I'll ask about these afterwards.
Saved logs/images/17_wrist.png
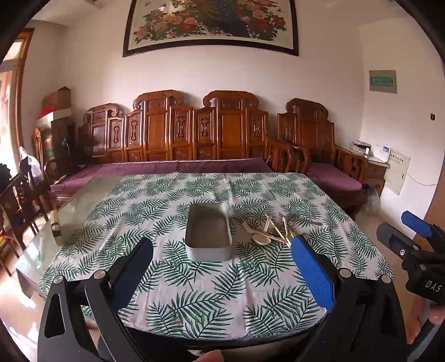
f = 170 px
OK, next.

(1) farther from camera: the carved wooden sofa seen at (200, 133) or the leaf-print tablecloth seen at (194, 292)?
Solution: carved wooden sofa
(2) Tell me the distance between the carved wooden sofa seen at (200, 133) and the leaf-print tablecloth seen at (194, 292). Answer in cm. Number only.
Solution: 138.3
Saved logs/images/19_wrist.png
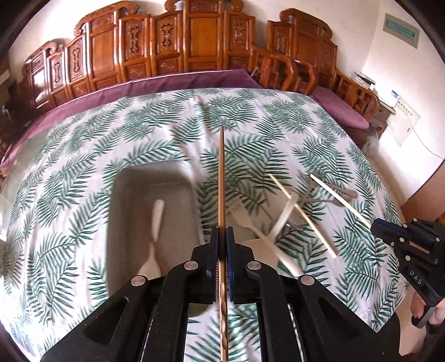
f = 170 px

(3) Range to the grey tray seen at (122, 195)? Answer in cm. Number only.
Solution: 23.1
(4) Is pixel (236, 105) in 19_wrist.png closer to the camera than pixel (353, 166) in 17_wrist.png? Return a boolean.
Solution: true
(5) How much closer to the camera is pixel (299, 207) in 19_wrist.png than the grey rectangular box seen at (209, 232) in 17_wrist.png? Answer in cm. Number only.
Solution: 24.6
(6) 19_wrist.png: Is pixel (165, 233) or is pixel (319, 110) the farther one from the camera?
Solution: pixel (319, 110)
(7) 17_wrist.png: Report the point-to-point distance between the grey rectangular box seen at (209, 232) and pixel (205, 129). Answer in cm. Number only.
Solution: 118.7
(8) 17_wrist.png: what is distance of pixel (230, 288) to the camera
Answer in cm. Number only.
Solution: 34.7
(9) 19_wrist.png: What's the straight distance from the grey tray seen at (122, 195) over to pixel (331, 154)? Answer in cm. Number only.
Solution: 46.9
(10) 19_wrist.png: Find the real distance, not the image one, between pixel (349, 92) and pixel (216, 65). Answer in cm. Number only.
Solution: 106.2
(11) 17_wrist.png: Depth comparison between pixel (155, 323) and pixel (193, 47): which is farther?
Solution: pixel (193, 47)
